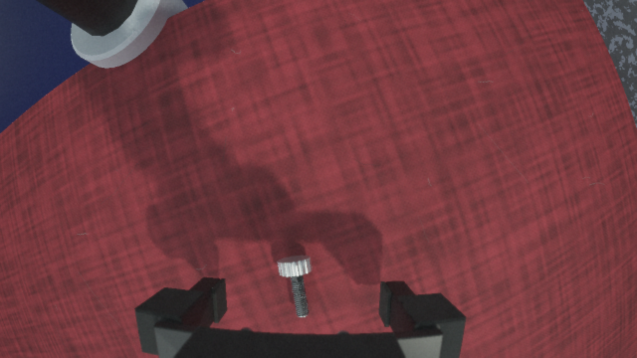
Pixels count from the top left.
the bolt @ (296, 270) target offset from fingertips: Left: 0.3cm, up: 1.4cm, forward: 0.6cm
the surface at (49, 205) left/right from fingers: Left: 21.1cm
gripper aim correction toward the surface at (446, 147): Right: 8.9cm, up: 8.4cm
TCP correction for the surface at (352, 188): Right: 2.9cm, up: 5.9cm
